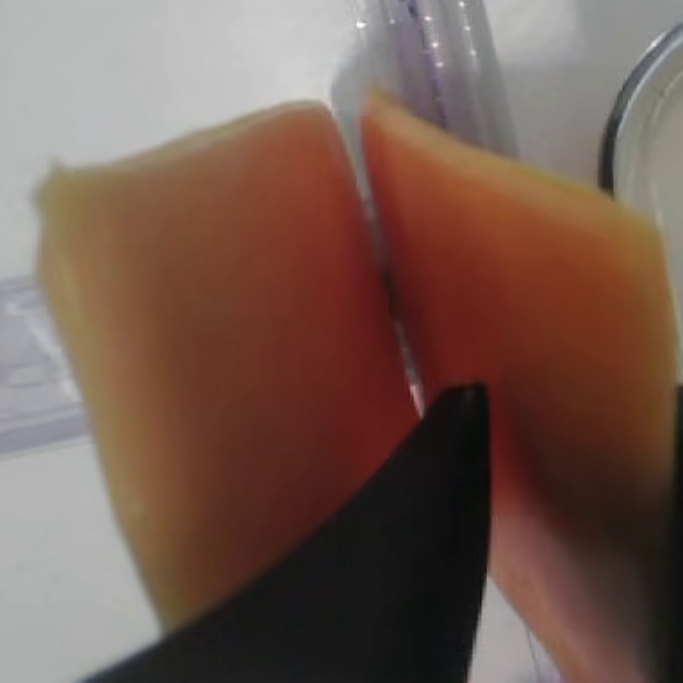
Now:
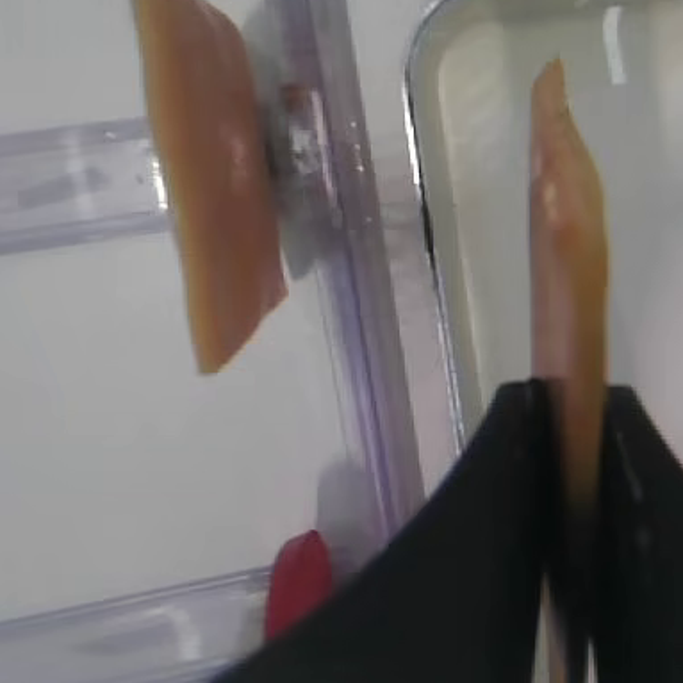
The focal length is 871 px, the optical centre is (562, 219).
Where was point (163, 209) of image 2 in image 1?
hidden
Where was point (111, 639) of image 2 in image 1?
out of view
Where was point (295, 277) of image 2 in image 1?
hidden
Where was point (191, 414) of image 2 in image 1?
hidden
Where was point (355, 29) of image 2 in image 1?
[512, 78]
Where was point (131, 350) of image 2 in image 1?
hidden
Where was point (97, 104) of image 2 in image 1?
hidden
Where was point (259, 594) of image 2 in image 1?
out of view
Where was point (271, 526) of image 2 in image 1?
out of view
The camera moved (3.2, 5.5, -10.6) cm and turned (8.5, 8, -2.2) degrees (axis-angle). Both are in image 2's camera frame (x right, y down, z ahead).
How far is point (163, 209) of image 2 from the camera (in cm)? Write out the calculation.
Match in image 1: hidden, so can't triangulate
Depth ≈ 26.4 cm
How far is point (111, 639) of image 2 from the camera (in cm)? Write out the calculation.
Match in image 1: out of view, so can't triangulate
Depth ≈ 28.0 cm
